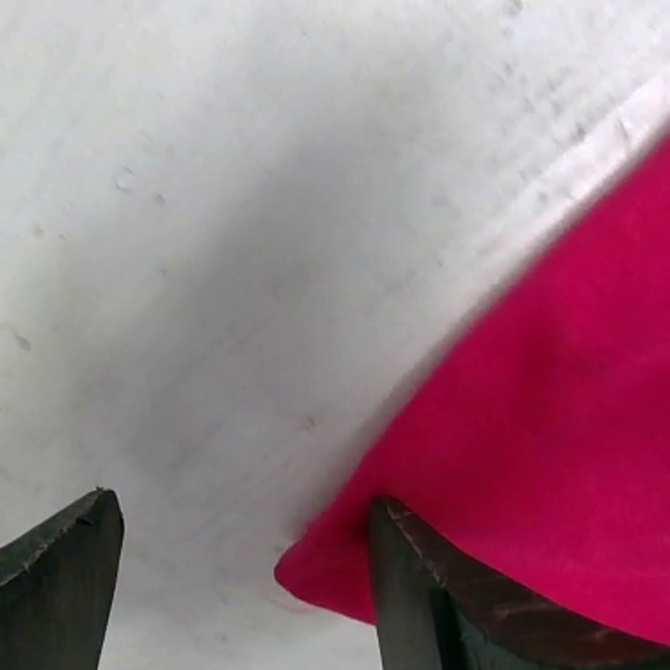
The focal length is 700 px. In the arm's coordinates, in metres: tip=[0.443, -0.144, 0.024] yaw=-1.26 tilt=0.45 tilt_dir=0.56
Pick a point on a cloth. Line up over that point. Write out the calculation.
Cloth: pixel (628, 439)
Where the gripper would land: (247, 489)
Gap right in the picture ≈ 0.077 m
Gap up in the picture ≈ 0.018 m
Picture right, in the arm's axes = (cos(yaw), sin(yaw)) = (cos(-1.26), sin(-1.26)) = (0.306, -0.952)
Picture up, in the arm's axes = (-sin(yaw), cos(yaw)) = (0.952, 0.306)
Move = gap right × picture right + gap up × picture up = 0.077 × (0.306, -0.952) + 0.018 × (0.952, 0.306) = (0.041, -0.068) m
New position = tip + move = (0.443, -0.144) + (0.041, -0.068) = (0.484, -0.212) m
Length of the move = √(0.041² + (-0.068)²) = 0.079 m
Lined up to begin with (within 0.02 m)? 0.079 ≥ 0.02, so no
